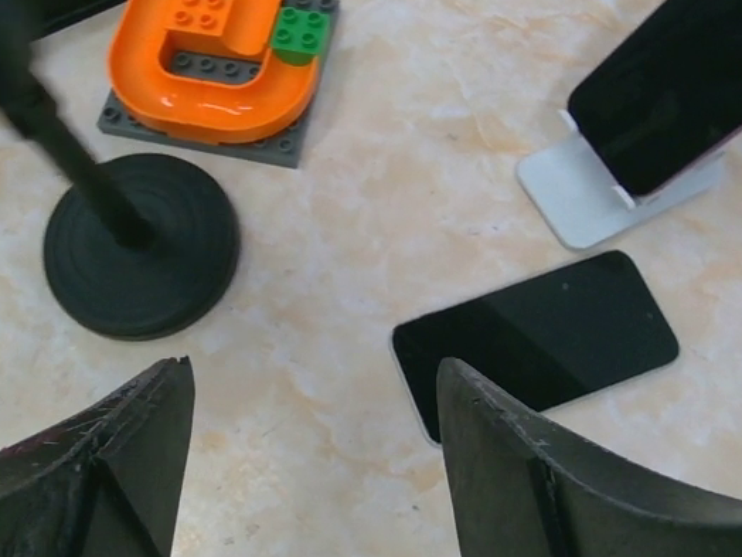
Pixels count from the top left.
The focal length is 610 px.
**Forward distance along the gripper's pointing direction, fingertips to the white stand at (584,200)? Roughly is fine.**
Approximately 19 cm

**How should I move, left or right, to get my gripper in line with the white stand?**
Right

**How much more must the gripper move forward for its fingers to be level with the phone at (567,333)? Roughly is fine.**
Approximately 12 cm

**Lateral shift needed to align the end effector with the phone at (567,333)? Roughly is fine.**
Right 13 cm

